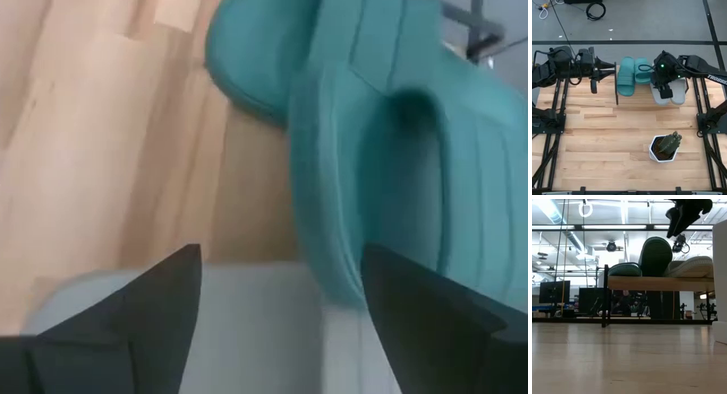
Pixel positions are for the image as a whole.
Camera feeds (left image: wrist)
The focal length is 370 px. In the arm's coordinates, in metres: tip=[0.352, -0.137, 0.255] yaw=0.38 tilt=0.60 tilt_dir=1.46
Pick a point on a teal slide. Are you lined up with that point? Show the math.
Teal slide: pixel (402, 157)
Where the gripper would land if lowered vertically: (180, 253)
Error right in the image ~ 0.068 m
Error up in the image ~ 0.043 m
Image right, in the arm's axes = (cos(yaw), sin(yaw)) = (cos(0.38), sin(0.38)) = (0.929, 0.371)
Image up, in the arm's axes = (-sin(yaw), cos(yaw)) = (-0.371, 0.929)
Move = error right * image right + error up * image up = 0.068 * (0.929, 0.371) + 0.043 * (-0.371, 0.929) = (0.047, 0.065) m
New position = tip + move = (0.352, -0.137) + (0.047, 0.065) = (0.399, -0.072) m
Length of the move = sqrt(0.047**2 + 0.065**2) = 0.080 m
Lined up (within 0.02 m)? 0.080 >= 0.02, so no
